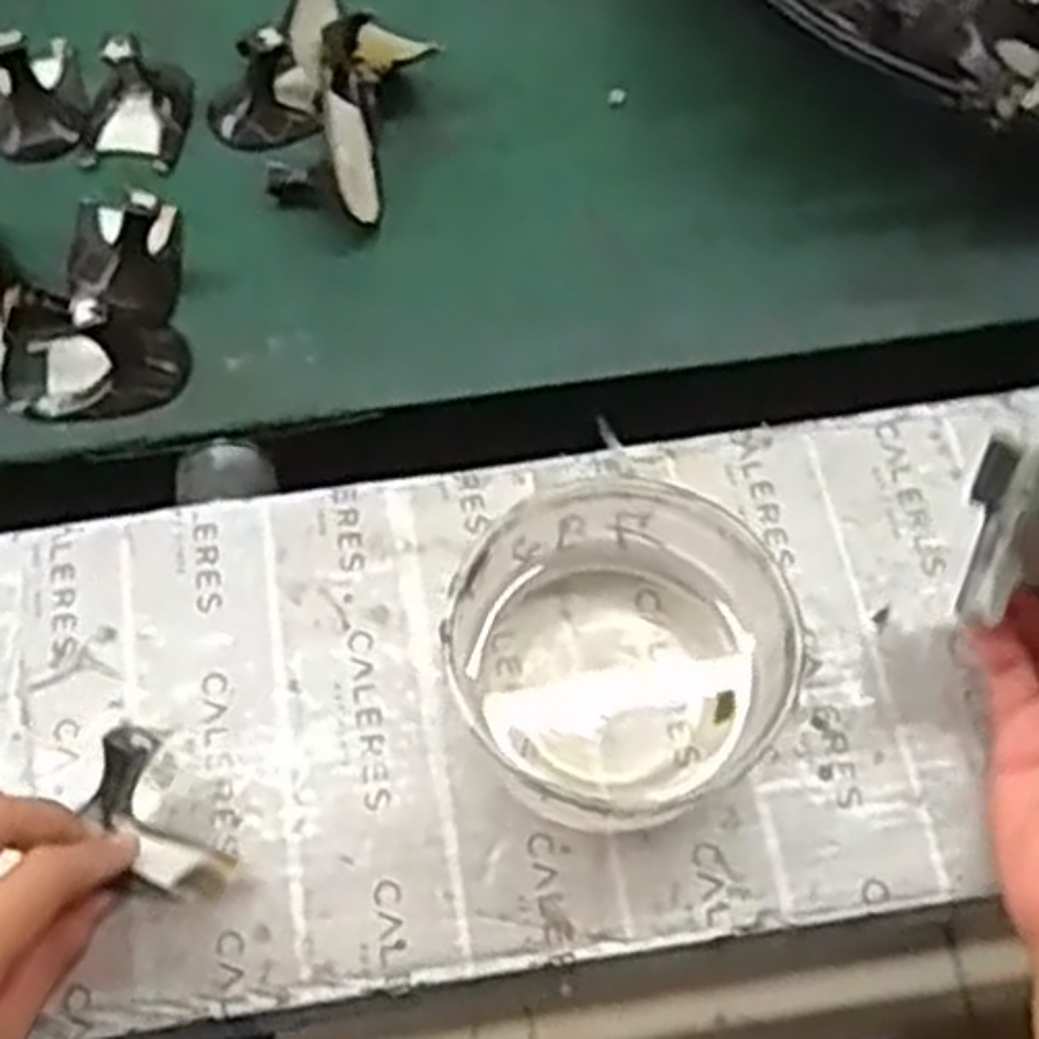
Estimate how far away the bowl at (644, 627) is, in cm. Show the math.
Opposite edges: (626, 465), (626, 833)
Actual size ≈ 13.2 cm
Size in the image = 833 - 465 = 368 px
Focal length ≈ 1370 px
Distance from the camera = focal length · actual size / size in the image = 1370 · 13.2 / 368 = 49.1 cm
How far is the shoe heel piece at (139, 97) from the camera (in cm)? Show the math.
Opposite edges: (118, 35), (95, 165)
Actual size ≈ 6.2 cm
Size in the image = √((118 - 95)² + (165 - 35)²) = 132 px
Distance from the camera = focal length · actual size / size in the image = 1370 · 6.2 / 132 = 64.3 cm
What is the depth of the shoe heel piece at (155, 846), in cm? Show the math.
Opposite edges: (116, 726), (215, 889)
Actual size ≈ 6.4 cm
Size in the image = √((215 - 116)² + (889 - 726)²) = 191 px
Distance from the camera = focal length · actual size / size in the image = 1370 · 6.4 / 191 = 45.9 cm
